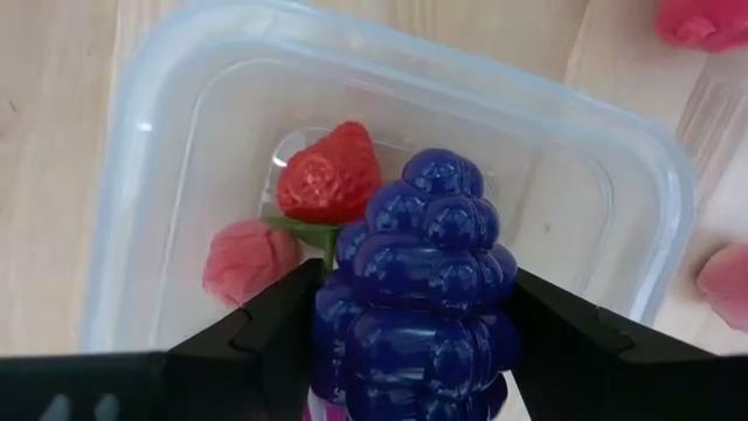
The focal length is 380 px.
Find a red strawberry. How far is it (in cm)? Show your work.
Location: (330, 173)
Edges: (282, 213), (375, 154)
Apparent span = √((375 − 282)² + (213 − 154)²) = 110 px
True span ≈ 3.1 cm
Distance = focal length × true span / apparent span = 380 × 3.1 / 110 = 10.7 cm
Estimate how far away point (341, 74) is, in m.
0.119
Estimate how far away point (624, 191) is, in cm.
13.6
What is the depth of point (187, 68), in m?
0.115
